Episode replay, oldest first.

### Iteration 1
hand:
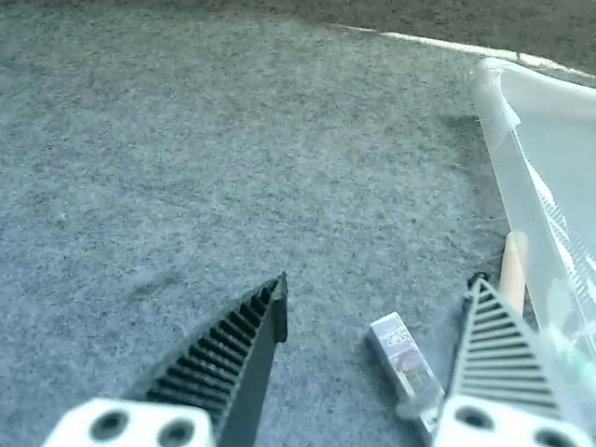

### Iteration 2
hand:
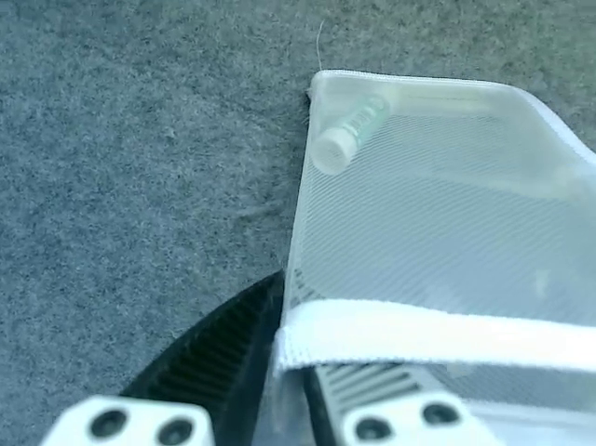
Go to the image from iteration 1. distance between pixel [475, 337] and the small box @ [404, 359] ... 111 millimeters.
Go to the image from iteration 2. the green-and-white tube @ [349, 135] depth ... 247 millimeters.
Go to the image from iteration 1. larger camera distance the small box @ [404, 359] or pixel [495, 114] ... Pixel [495, 114].
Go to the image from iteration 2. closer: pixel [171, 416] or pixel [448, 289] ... Pixel [171, 416].
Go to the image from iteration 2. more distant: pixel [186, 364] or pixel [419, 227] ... Pixel [419, 227].
